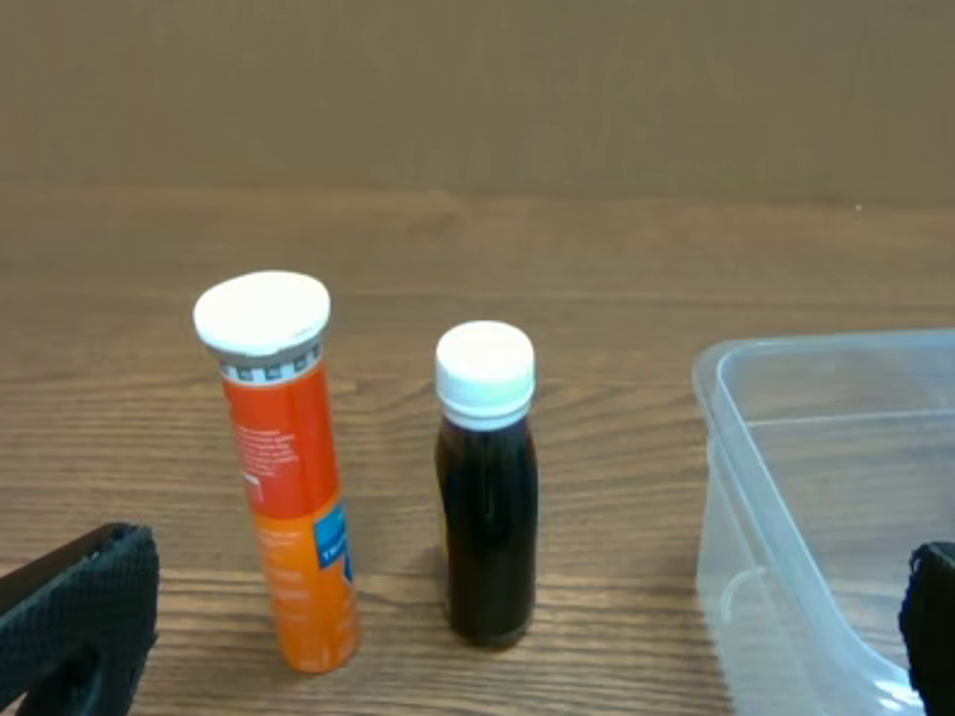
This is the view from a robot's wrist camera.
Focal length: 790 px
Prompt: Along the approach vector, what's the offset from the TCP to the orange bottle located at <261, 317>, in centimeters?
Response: The orange bottle located at <261, 317> is 10.5 cm ahead.

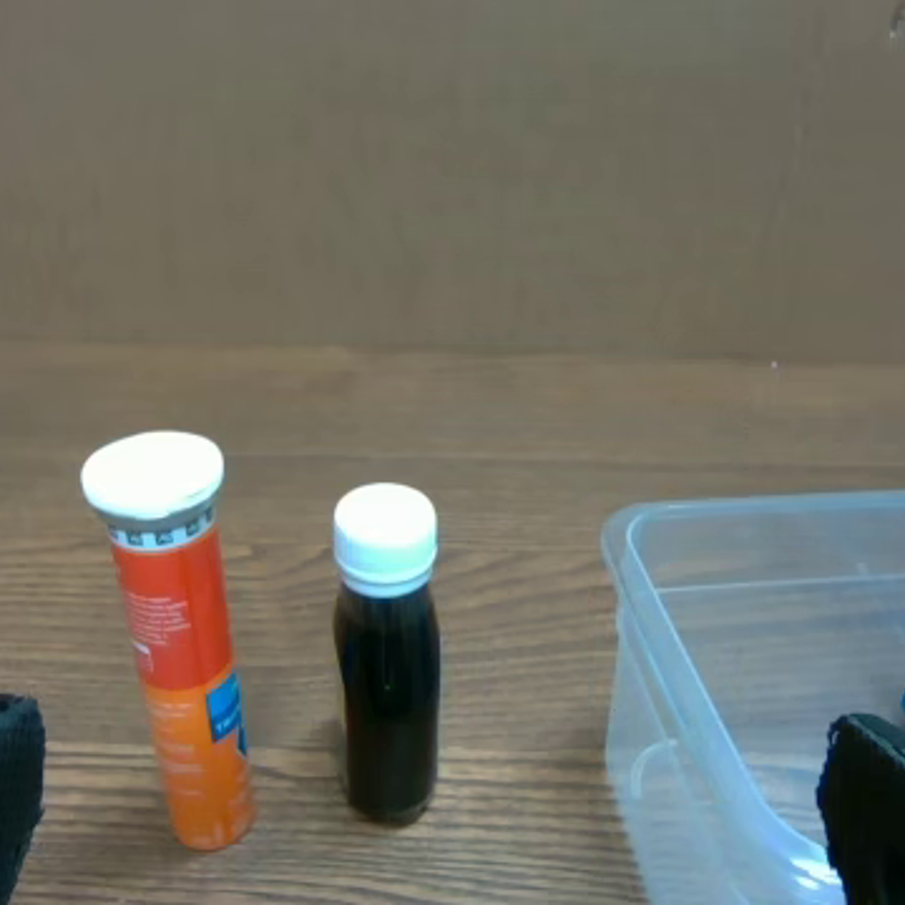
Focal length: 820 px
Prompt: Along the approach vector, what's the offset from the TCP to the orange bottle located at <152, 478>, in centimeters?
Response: The orange bottle located at <152, 478> is 10.5 cm ahead.

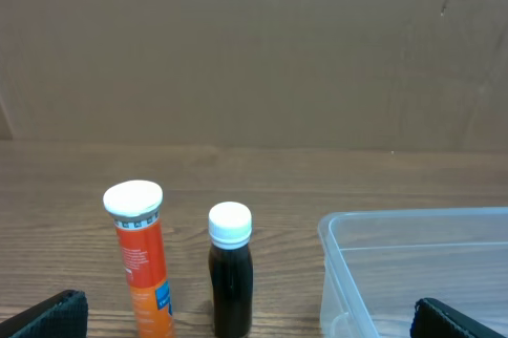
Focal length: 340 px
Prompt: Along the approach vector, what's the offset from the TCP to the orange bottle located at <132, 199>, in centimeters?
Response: The orange bottle located at <132, 199> is 10.5 cm ahead.

